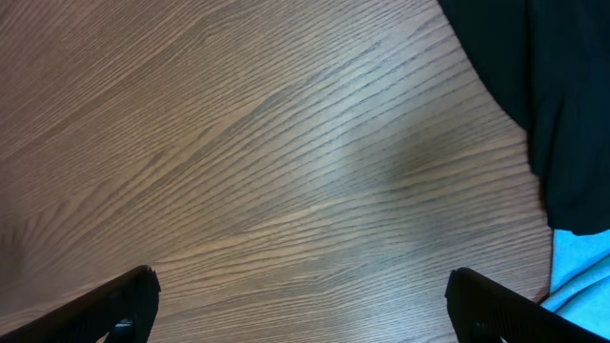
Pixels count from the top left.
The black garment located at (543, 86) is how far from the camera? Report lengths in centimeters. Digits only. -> 22.5
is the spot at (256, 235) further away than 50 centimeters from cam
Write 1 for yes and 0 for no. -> 0
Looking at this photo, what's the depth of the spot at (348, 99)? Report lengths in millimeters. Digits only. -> 289
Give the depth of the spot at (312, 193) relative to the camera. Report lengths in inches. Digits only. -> 12.5
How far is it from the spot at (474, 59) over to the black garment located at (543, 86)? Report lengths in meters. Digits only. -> 0.054
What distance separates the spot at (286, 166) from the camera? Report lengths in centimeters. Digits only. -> 31.9
